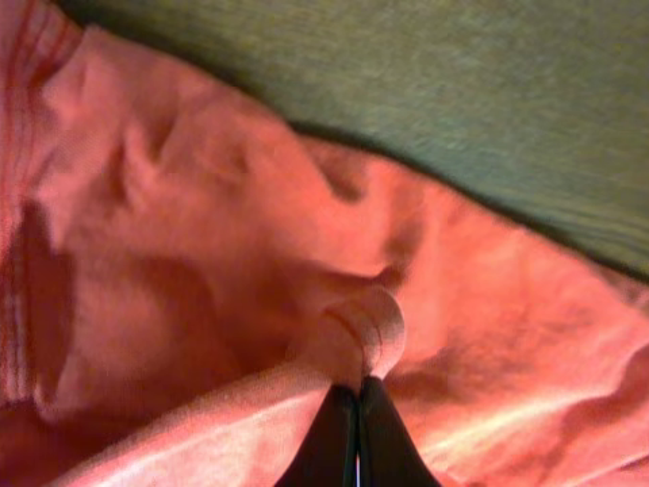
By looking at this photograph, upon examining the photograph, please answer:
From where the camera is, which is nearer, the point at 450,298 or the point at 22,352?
the point at 22,352

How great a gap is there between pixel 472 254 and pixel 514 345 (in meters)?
0.052

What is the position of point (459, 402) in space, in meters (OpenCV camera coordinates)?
(0.060, 0.071, 0.190)

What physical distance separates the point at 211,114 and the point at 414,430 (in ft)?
0.494

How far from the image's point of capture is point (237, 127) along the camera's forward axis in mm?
140

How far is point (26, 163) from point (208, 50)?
62 mm

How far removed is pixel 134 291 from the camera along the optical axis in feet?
0.489

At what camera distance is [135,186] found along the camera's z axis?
141 mm

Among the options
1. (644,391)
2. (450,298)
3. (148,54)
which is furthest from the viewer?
(644,391)

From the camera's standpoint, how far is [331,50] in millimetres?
141

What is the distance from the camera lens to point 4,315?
0.465ft

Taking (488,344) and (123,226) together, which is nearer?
(123,226)

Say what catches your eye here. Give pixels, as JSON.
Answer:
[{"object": "orange cloth", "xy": [376, 325]}]

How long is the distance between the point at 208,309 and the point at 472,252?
0.342ft

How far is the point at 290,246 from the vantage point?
0.517 ft

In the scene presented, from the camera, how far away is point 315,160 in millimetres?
150

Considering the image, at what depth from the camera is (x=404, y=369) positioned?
0.608 feet

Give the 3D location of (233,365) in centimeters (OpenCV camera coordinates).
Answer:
(-3.3, 4.5, 16.4)
